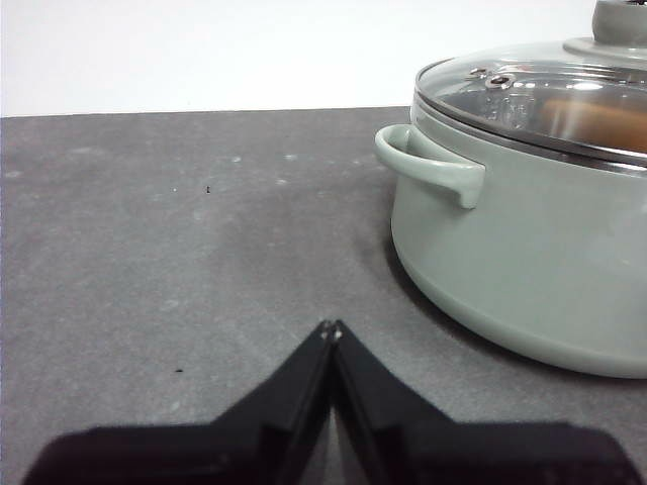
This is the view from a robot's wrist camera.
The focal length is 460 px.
Camera distance of the spot at pixel <489, 334>? Measure in centimetres.
The depth of the spot at pixel <489, 334> is 26.7 cm.
Between the spot at pixel <373, 426> and the spot at pixel <321, 122>, which is at greater depth?
Of the spot at pixel <373, 426> and the spot at pixel <321, 122>, the more distant from the viewpoint is the spot at pixel <321, 122>.
The spot at pixel <454, 23> vs the spot at pixel <614, 268>, which is nearer the lens?
Of the spot at pixel <454, 23> and the spot at pixel <614, 268>, nearest the camera position is the spot at pixel <614, 268>.
For this image, is the camera closer to the spot at pixel <48, 370> or not, when compared with the spot at pixel <22, 309>?
yes
How long would a straight line from the spot at pixel <373, 426> to the spot at pixel <489, 334> be? Measure in centimetres.
From the spot at pixel <373, 426> to the spot at pixel <489, 334> it is 21.0 cm.
